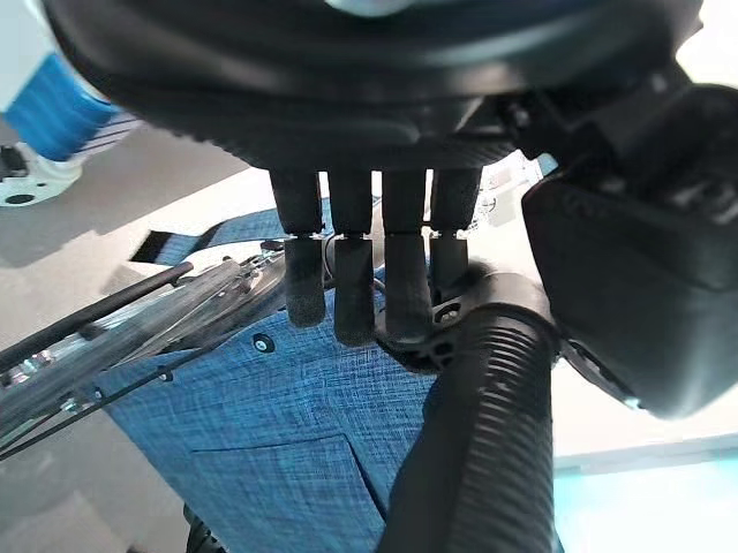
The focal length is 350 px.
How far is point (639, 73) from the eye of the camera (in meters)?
0.051

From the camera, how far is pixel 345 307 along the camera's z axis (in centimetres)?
13.0

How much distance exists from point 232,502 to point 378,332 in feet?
1.000

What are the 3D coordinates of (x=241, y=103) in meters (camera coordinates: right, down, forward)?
(-0.023, -0.030, 0.057)

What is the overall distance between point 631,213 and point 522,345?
0.129ft

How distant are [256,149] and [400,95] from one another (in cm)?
3.6

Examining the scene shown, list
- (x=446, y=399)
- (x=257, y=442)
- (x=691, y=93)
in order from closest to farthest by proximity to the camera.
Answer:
(x=691, y=93)
(x=446, y=399)
(x=257, y=442)

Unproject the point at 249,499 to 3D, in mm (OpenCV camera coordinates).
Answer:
(-122, 191, 319)

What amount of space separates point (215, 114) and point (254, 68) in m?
0.014

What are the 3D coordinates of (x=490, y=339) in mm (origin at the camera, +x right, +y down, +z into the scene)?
(26, 12, 86)

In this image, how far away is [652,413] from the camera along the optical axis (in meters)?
0.079

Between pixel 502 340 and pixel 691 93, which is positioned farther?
pixel 502 340

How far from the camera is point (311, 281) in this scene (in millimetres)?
147

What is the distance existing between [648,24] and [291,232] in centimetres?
13.0

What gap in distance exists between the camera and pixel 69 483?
0.525 m

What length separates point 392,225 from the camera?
0.442 feet

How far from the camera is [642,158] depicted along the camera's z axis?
0.052 meters

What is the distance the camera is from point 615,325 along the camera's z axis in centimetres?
7.1

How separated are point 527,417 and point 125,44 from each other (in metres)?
0.088

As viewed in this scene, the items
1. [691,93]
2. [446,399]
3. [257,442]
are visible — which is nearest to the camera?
[691,93]

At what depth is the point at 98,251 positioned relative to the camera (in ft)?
2.168

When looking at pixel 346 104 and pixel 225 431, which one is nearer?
pixel 346 104

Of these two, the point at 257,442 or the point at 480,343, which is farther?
the point at 257,442
